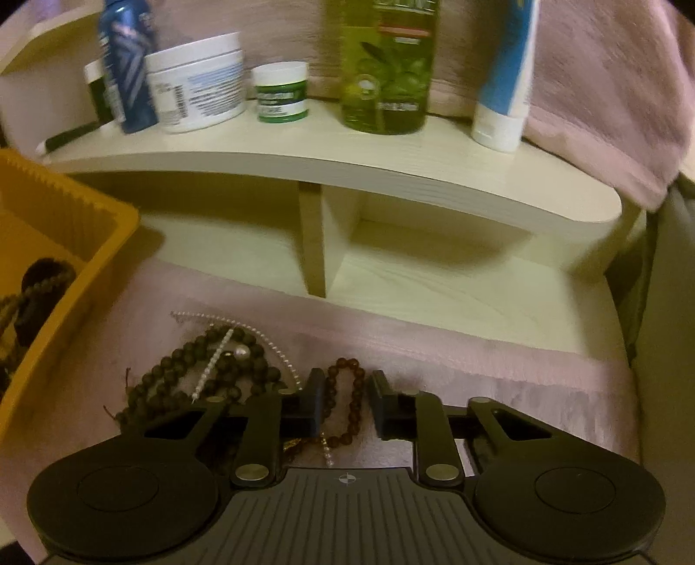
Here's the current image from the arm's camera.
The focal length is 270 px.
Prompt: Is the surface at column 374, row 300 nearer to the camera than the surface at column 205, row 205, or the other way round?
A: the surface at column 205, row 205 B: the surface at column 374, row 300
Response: B

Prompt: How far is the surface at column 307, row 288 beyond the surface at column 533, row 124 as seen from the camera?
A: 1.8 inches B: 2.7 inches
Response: B

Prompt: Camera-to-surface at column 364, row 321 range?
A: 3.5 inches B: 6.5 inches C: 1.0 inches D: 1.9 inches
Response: B

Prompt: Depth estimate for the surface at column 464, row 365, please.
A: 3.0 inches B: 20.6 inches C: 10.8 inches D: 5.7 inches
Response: D

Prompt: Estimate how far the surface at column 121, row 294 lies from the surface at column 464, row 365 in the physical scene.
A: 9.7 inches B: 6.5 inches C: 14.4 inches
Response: A

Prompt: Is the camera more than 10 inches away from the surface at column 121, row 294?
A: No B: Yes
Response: A

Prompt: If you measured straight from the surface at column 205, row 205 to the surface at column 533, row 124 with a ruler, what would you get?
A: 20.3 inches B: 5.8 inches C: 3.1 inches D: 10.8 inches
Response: D

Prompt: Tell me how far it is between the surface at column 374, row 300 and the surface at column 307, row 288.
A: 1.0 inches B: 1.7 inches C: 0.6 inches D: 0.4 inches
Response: B

